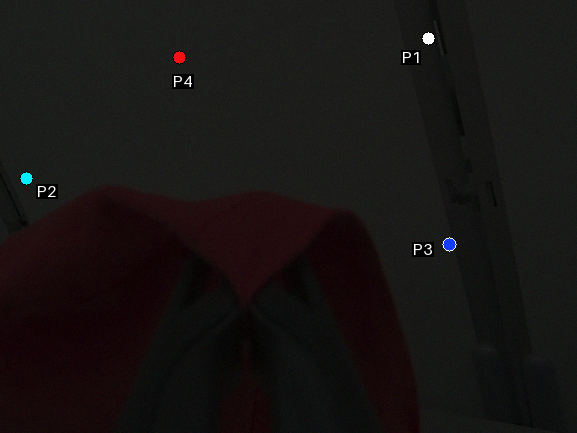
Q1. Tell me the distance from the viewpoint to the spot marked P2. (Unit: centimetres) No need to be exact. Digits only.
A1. 123

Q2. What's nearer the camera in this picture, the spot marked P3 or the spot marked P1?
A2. spot marked P1

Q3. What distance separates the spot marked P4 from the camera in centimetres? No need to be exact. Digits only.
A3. 91

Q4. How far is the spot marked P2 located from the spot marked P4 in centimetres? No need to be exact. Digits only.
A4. 54

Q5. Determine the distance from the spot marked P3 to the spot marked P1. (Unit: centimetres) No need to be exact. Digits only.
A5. 29

